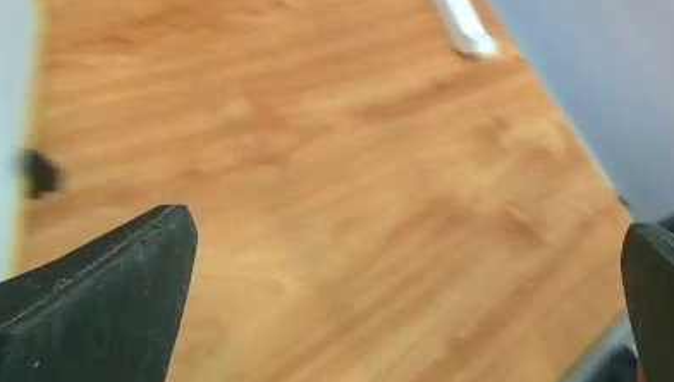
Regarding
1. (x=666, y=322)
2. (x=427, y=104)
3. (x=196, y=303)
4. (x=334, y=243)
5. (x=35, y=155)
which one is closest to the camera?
(x=666, y=322)

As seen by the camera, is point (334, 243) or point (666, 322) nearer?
point (666, 322)

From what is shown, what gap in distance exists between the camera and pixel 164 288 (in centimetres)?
13.9

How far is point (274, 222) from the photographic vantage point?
49.8cm

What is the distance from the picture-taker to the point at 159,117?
0.487m

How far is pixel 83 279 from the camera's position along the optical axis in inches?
4.26

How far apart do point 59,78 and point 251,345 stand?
198 millimetres

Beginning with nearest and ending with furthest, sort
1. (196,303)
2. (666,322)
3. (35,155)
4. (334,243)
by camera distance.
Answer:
(666,322) < (35,155) < (196,303) < (334,243)

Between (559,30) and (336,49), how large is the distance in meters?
0.318

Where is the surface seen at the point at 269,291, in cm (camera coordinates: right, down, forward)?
(-4.1, 6.2, 47.4)

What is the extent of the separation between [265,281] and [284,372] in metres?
0.057

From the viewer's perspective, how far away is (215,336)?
1.453ft

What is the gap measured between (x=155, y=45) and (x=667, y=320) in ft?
1.465

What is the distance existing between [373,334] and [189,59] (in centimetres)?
22.6

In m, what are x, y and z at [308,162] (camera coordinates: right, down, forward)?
(-0.019, -0.021, 0.537)

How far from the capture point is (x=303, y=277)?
1.614 ft

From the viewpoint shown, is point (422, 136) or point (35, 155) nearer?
point (35, 155)

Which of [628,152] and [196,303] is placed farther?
[628,152]

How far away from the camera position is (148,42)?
0.510 m

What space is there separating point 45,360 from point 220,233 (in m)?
0.379

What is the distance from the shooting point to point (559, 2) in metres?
0.785

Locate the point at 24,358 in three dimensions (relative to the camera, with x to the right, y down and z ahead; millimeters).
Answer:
(-36, 19, 92)

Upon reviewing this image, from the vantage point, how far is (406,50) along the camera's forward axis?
0.654m
